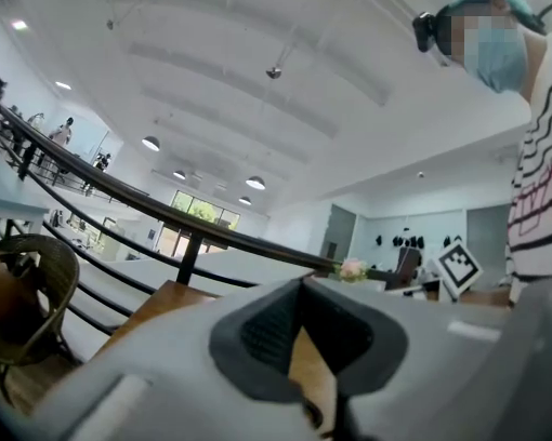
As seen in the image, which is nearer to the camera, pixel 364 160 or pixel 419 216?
pixel 364 160

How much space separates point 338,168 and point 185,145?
5.383 m

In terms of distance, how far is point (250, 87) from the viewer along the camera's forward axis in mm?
2858

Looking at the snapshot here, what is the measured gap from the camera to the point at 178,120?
4260 mm

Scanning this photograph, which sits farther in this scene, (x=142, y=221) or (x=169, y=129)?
(x=142, y=221)

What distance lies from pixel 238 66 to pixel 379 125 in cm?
295.1

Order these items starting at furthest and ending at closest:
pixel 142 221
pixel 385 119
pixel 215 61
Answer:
pixel 142 221 > pixel 215 61 > pixel 385 119

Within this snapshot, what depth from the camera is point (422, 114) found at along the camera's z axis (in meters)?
1.273

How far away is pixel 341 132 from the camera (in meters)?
3.103

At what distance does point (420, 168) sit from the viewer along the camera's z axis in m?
1.418

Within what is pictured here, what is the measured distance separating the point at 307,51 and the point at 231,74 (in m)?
1.858

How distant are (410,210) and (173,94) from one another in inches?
264.70

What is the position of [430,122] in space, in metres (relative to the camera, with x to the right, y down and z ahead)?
(1.752, -1.081, 1.178)

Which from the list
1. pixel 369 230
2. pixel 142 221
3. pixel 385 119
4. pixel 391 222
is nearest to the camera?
pixel 385 119

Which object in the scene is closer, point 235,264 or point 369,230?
point 235,264

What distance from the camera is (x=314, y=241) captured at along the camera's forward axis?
3855mm

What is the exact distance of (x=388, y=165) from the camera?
1.772 meters

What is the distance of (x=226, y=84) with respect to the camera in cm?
285.0

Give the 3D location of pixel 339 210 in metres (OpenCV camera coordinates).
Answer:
(1.694, -0.256, 4.169)

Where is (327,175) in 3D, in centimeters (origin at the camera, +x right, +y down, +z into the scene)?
(109.8, -95.6, 328.8)

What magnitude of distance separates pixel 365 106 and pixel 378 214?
2656 mm

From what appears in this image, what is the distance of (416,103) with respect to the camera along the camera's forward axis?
1.359m

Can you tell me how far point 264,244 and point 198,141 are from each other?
5.580 m
